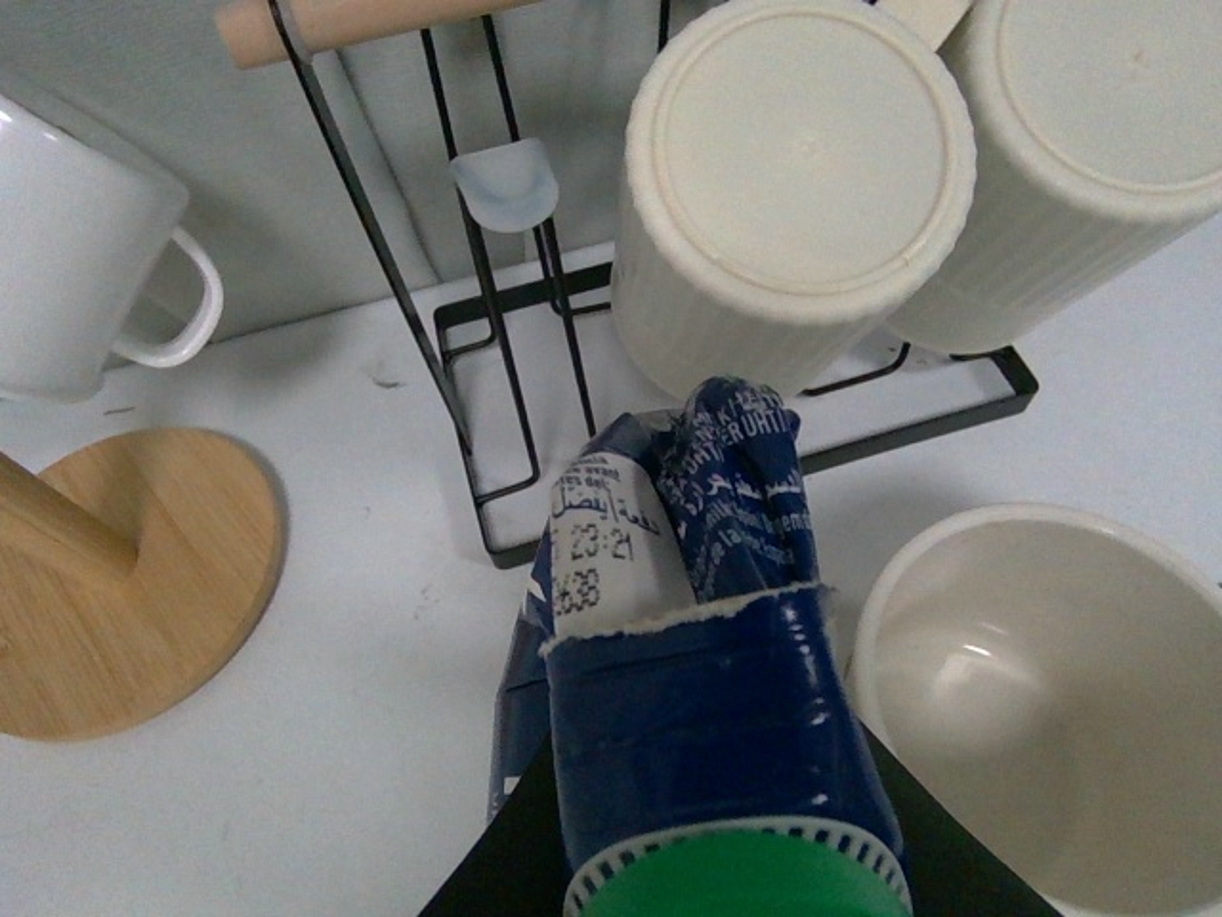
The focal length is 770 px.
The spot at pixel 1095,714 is 3 cm above the countertop.
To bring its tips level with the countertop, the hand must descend 16 cm.
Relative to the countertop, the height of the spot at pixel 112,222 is 14 cm.
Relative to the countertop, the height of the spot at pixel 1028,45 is 16 cm.
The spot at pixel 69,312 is 12 cm above the countertop.
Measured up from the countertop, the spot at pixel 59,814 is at 0 cm.
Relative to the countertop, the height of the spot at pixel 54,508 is 6 cm.
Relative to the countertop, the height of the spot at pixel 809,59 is 17 cm.
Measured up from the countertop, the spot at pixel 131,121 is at 13 cm.
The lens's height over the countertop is 26 cm.
